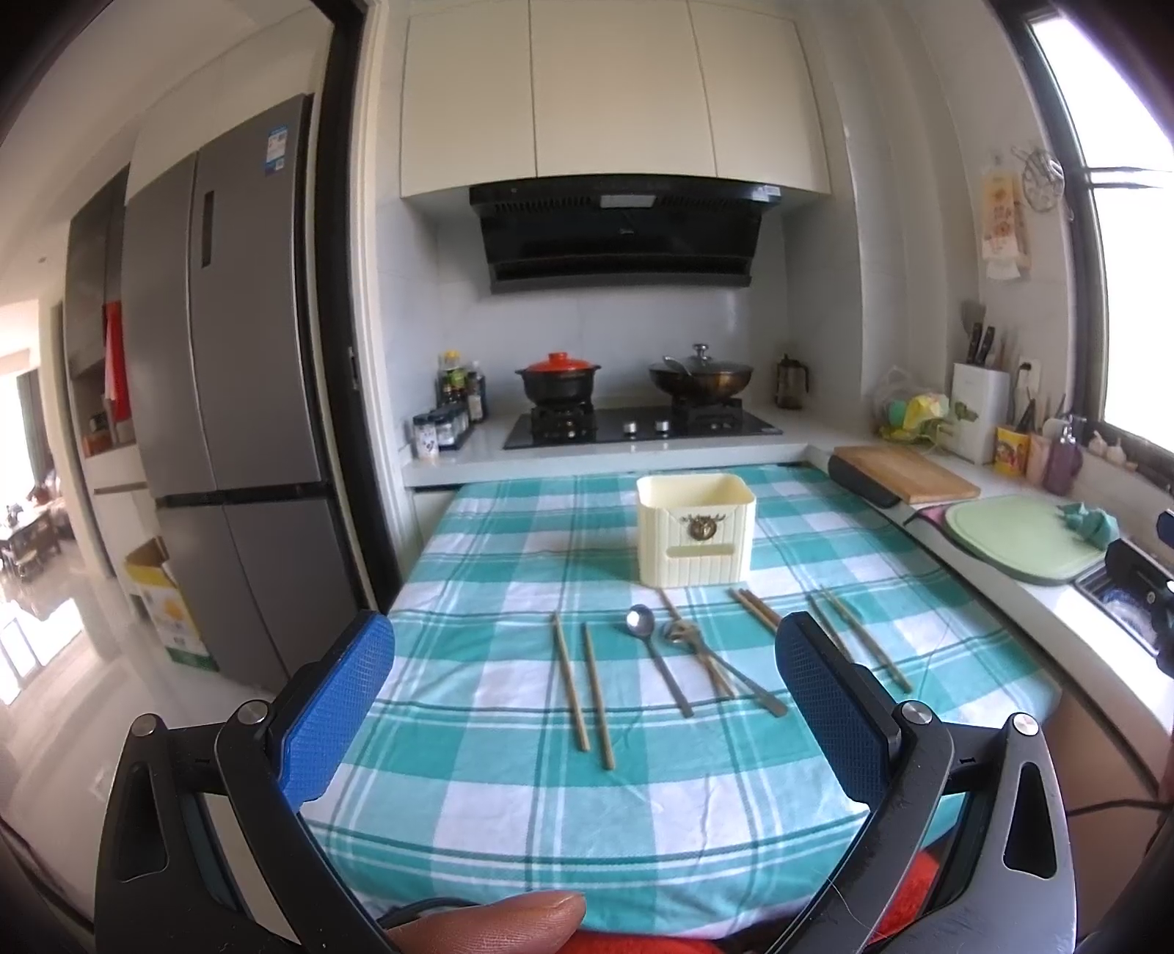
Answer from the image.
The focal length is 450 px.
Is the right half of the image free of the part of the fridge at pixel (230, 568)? yes
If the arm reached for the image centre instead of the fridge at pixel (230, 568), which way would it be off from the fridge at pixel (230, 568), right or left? right
